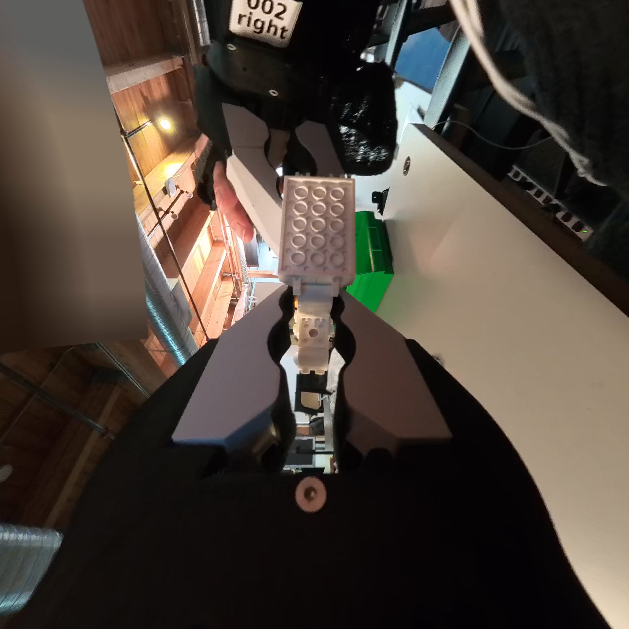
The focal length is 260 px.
proximity winner point (394, 298) vs point (525, 313) = point (525, 313)
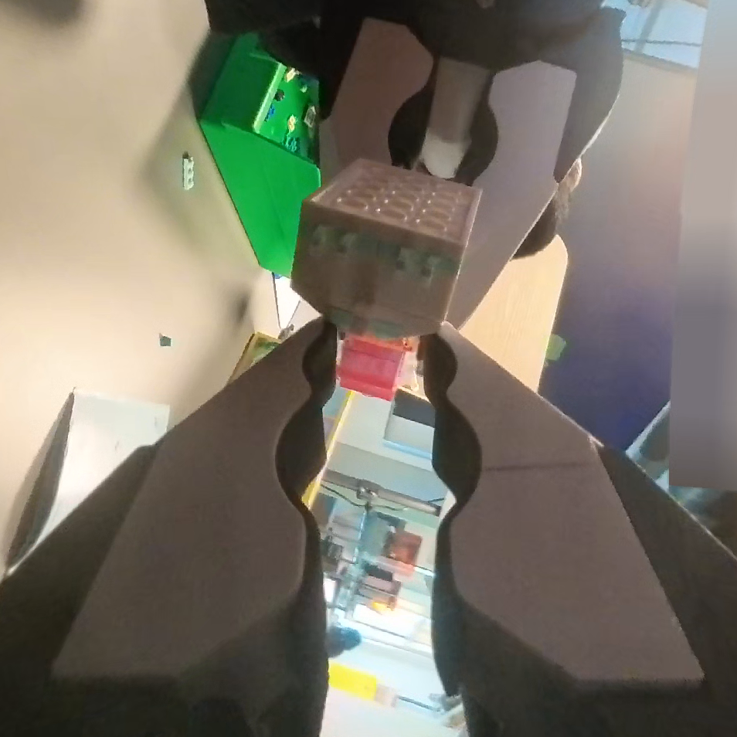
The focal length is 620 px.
proximity winner point (521, 108) vs point (96, 178) = point (521, 108)
